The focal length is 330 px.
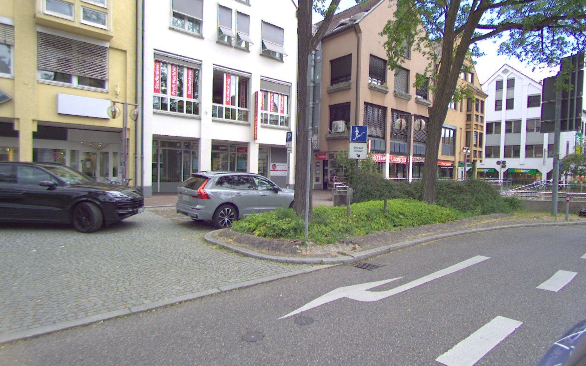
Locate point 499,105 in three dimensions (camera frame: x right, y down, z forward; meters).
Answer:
(31.86, -11.51, 50.48)

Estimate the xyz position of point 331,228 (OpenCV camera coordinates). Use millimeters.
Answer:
(894, 1004, 7672)

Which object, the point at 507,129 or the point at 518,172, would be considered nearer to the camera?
the point at 507,129

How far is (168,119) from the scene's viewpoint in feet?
55.7

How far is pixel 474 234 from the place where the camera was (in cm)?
879

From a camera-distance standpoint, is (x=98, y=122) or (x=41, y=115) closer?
(x=41, y=115)

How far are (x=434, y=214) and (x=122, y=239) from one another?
27.8 ft

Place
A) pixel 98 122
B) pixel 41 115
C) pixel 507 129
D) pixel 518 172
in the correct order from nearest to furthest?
1. pixel 41 115
2. pixel 98 122
3. pixel 507 129
4. pixel 518 172

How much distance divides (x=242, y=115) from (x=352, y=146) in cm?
896

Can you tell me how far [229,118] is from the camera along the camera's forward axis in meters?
19.3

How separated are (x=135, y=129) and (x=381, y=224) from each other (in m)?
12.6

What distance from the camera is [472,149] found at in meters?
33.1

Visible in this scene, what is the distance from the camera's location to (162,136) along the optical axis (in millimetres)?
18306

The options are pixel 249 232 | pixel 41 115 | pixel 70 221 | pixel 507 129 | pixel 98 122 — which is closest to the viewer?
pixel 249 232

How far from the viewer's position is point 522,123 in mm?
44949

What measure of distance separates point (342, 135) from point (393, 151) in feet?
15.8

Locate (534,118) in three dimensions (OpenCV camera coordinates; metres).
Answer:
(32.45, -8.33, 43.95)

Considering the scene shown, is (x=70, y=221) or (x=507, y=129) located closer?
(x=70, y=221)

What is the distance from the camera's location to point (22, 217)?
843 centimetres

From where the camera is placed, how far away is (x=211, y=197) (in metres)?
9.27

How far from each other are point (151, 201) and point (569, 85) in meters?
17.0

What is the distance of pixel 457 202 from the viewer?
13.5 meters

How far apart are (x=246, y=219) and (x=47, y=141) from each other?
12893 mm
